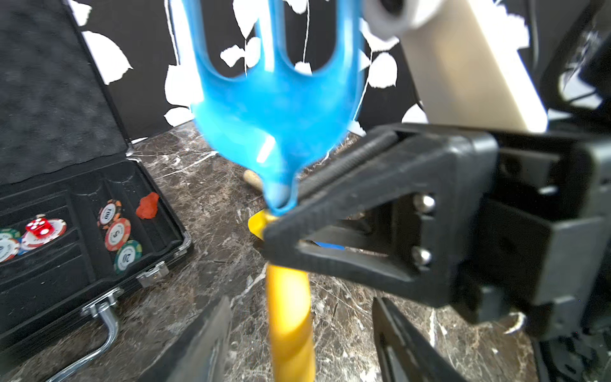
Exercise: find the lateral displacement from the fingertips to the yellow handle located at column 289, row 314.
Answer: 0.005 m to the left
